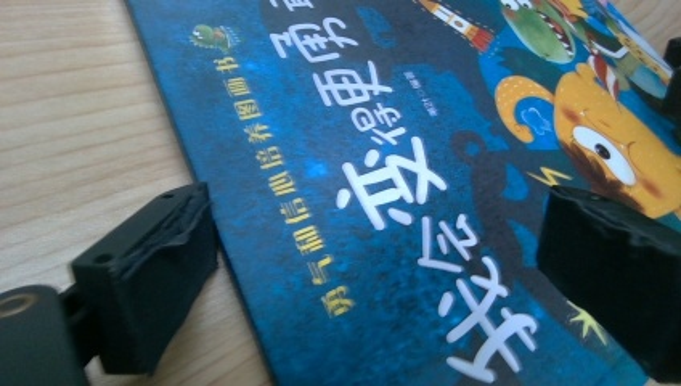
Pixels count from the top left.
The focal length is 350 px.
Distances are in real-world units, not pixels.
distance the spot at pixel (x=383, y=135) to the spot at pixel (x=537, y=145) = 71 millimetres.
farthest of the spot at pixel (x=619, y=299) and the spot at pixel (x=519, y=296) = The spot at pixel (x=519, y=296).
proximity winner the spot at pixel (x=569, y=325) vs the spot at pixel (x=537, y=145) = The spot at pixel (x=569, y=325).
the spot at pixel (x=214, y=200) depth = 97 millimetres.
